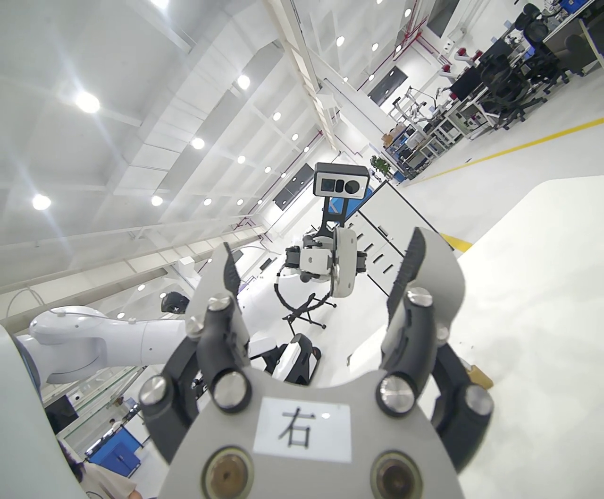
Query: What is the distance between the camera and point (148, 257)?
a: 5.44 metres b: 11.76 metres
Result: a
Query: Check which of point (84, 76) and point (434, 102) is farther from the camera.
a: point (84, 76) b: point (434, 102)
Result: b
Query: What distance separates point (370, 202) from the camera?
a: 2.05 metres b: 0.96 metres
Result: a
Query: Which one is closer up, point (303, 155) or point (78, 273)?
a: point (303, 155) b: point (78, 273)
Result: b
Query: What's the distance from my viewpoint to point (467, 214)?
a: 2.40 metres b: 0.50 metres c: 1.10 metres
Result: a
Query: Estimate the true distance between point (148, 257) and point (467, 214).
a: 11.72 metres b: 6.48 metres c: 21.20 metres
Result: b
